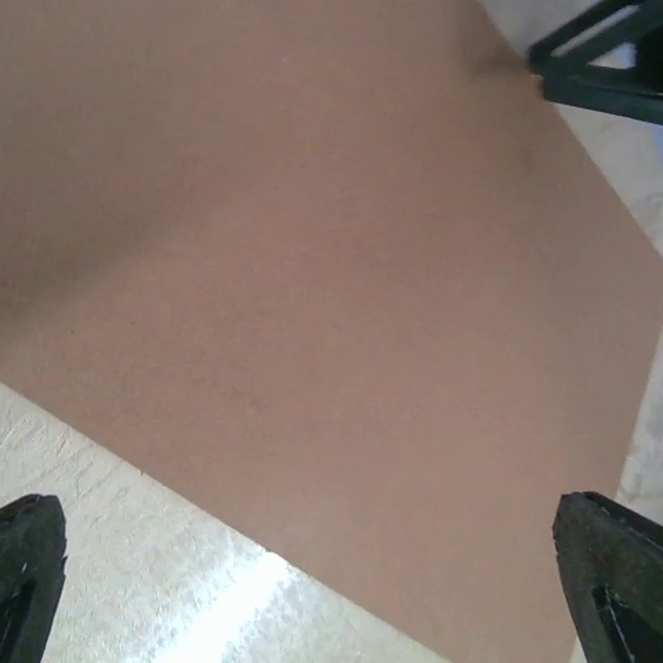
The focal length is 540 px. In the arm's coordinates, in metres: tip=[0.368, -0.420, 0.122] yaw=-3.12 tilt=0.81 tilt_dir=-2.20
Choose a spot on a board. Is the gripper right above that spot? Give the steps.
Board: pixel (300, 264)
Going straight down, the gripper lands at: (144, 477)
Offset right in the picture: about 0.061 m
Offset up in the picture: about 0.083 m
Picture right, in the arm's axes = (cos(yaw), sin(yaw)) = (cos(-3.12), sin(-3.12)) = (-1.000, -0.022)
Picture up, in the arm's axes = (-sin(yaw), cos(yaw)) = (0.022, -1.000)
Move = offset right * picture right + offset up * picture up = 0.061 * (-1.000, -0.022) + 0.083 * (0.022, -1.000) = (-0.059, -0.084) m
New position = tip + move = (0.368, -0.420) + (-0.059, -0.084) = (0.309, -0.504) m
Distance to move = sqrt((-0.059)^2 + (-0.084)^2) = 0.103 m
Lined up (within 0.02 m)? 0.103 >= 0.02, so no
